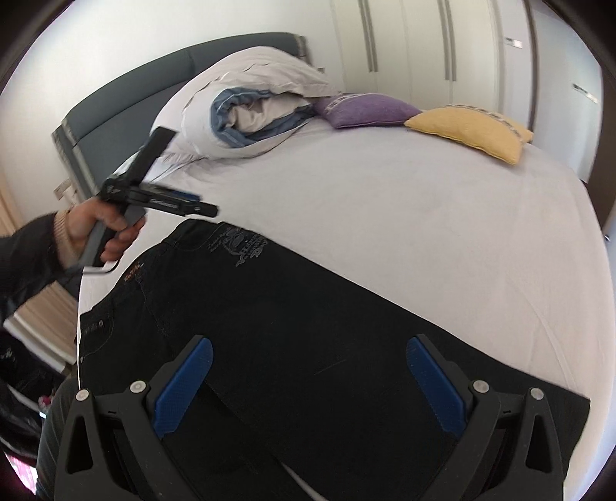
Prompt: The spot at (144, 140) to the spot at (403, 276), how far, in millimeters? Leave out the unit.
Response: 1474

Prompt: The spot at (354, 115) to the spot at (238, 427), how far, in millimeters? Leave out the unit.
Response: 928

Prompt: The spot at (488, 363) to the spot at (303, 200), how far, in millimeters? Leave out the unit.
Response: 441

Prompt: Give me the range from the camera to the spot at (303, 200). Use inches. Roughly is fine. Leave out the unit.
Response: 19

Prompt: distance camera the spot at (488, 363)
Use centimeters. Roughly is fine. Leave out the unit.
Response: 21

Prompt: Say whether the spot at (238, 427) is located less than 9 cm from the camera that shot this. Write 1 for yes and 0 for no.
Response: 0

